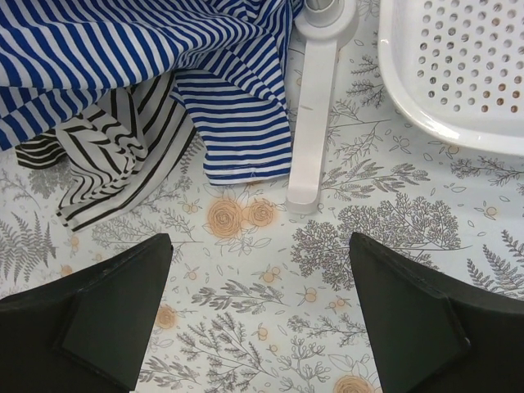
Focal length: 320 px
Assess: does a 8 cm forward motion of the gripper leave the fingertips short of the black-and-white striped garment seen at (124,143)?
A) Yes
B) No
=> A) Yes
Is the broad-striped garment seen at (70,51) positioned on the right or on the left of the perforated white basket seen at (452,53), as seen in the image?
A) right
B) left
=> B) left
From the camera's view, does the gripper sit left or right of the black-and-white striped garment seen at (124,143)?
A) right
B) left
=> A) right
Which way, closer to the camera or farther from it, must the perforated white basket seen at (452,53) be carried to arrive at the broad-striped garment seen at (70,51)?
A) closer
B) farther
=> A) closer
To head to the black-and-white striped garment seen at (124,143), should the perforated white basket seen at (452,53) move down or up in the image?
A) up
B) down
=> B) down
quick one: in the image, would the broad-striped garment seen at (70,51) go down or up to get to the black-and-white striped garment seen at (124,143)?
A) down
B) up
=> A) down
